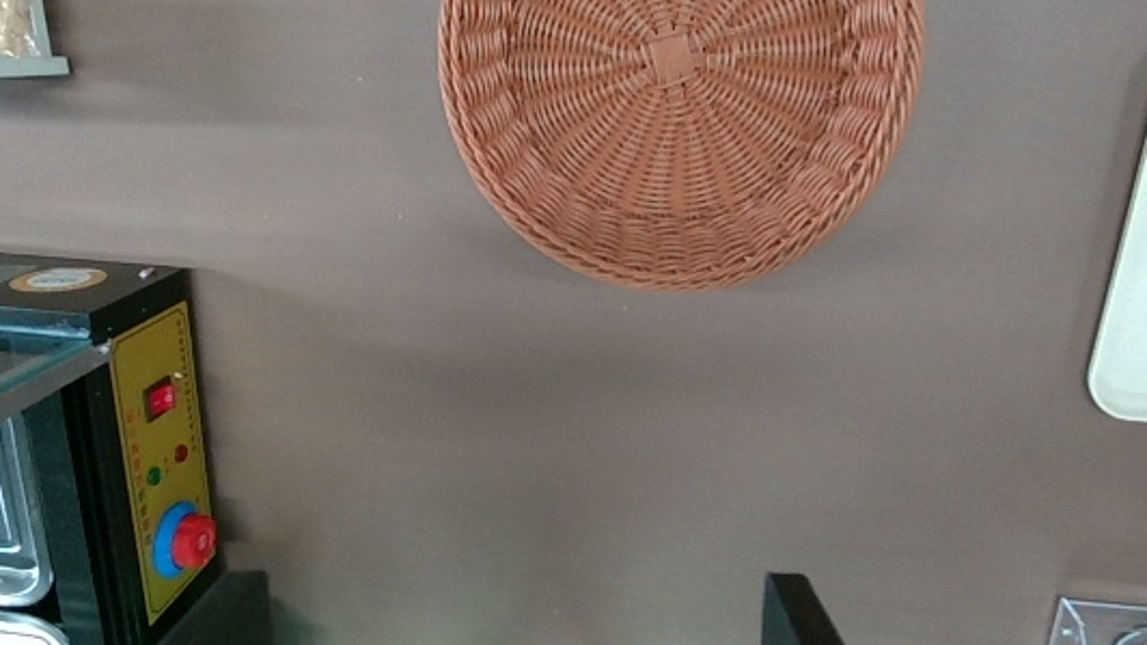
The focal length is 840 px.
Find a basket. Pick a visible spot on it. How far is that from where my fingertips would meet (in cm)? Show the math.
Where the fingertips would meet: at (523, 586), depth ≈ 16.3 cm
Basket: at (682, 31), depth ≈ 54.2 cm
Forward = object depth − fingertip depth = 54.2 − 16.3 = 37.9 cm
Right of the fingertips ≈ 7.5 cm
Down from the fingertips ≈ -23.8 cm
Straight-line distance = √(forward² + right² + down²) = √(37.9² + 7.5² + (-23.8)²) = 45.4 cm
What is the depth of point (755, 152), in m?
0.56
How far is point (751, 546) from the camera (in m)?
0.67
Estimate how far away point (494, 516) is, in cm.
69.1
